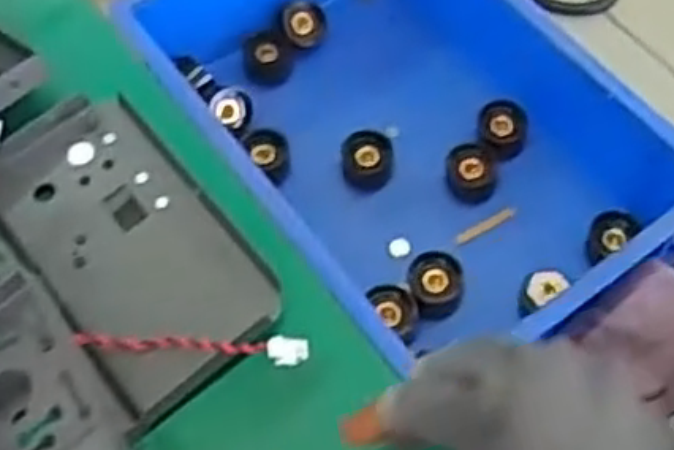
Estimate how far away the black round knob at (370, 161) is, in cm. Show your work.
Edges: (367, 130), (367, 192)
Real size ≈ 3.7 cm
Size in the image = 192 - 130 = 62 px
Focal length ≈ 1000 px
Depth = focal length × real size / size in the image = 1000 × 3.7 / 62 = 59.7 cm
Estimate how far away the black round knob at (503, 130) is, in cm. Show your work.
Edges: (503, 99), (503, 160)
Real size ≈ 3.7 cm
Size in the image = 160 - 99 = 61 px
Depth = focal length × real size / size in the image = 1000 × 3.7 / 61 = 60.7 cm
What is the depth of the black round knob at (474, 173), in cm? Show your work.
Edges: (471, 142), (471, 204)
Real size ≈ 3.7 cm
Size in the image = 204 - 142 = 62 px
Depth = focal length × real size / size in the image = 1000 × 3.7 / 62 = 59.7 cm
